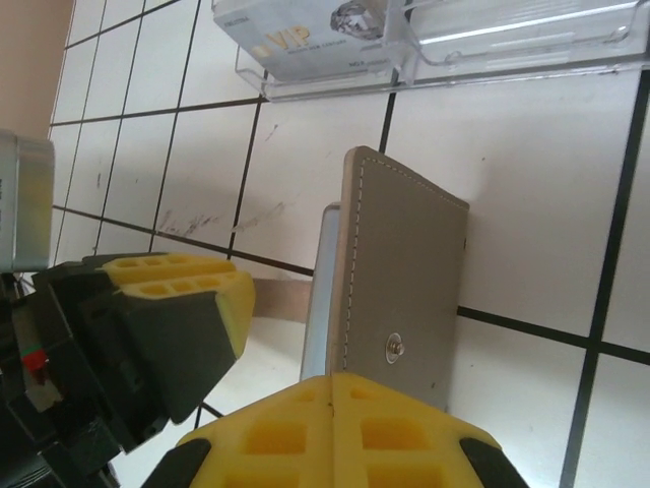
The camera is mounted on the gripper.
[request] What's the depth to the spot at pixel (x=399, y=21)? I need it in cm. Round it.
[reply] approximately 17 cm
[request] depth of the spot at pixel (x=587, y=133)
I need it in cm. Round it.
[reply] approximately 14 cm
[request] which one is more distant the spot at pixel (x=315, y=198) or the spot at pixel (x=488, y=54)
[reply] the spot at pixel (x=315, y=198)
